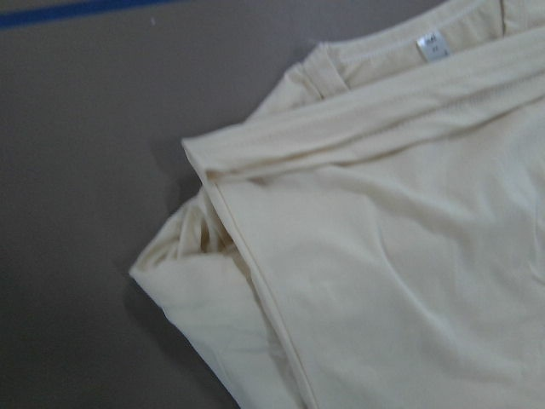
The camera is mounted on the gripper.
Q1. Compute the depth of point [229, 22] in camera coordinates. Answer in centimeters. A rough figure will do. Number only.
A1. 26

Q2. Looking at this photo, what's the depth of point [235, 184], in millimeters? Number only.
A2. 233

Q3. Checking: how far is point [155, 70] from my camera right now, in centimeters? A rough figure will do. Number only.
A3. 24

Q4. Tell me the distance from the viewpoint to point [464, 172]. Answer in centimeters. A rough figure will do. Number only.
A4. 26

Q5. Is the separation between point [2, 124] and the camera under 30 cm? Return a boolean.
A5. True

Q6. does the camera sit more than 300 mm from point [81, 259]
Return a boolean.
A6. False

